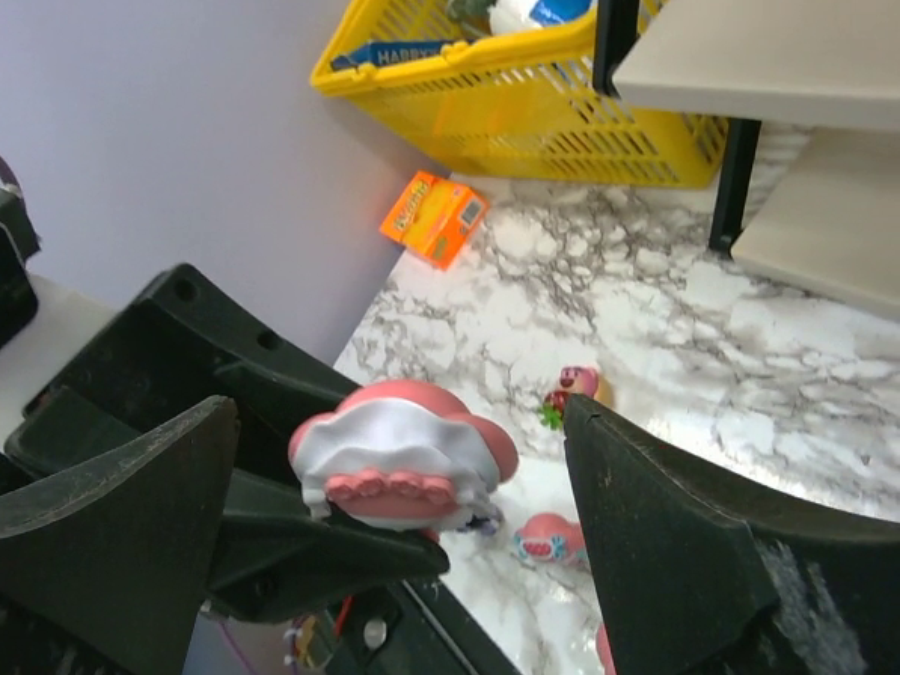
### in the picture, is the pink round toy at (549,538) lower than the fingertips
Yes

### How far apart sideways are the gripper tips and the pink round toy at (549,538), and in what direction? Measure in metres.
0.105 metres to the right

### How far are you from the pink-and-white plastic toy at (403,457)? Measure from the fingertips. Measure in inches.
Roughly 0.6 inches

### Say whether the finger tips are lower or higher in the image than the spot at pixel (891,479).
Higher

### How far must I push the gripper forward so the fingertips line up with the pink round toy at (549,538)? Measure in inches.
Roughly 3.5 inches

